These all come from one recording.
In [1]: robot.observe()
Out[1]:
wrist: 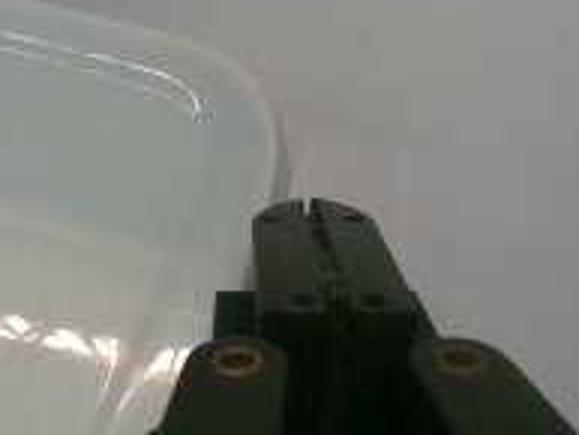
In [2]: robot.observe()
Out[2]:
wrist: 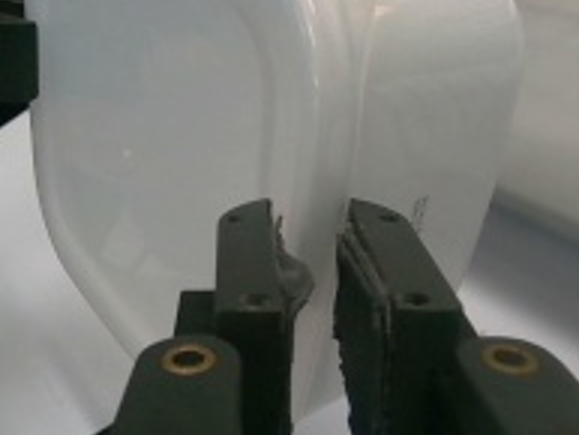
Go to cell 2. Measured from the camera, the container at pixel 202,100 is 14 cm away.
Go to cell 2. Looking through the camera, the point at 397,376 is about 8 cm away.
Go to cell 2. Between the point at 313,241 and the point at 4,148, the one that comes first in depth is the point at 313,241.
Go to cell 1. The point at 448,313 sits 17 cm from the camera.
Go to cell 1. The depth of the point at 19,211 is 18 cm.
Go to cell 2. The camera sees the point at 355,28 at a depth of 11 cm.
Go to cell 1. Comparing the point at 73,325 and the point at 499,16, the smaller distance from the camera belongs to the point at 73,325.
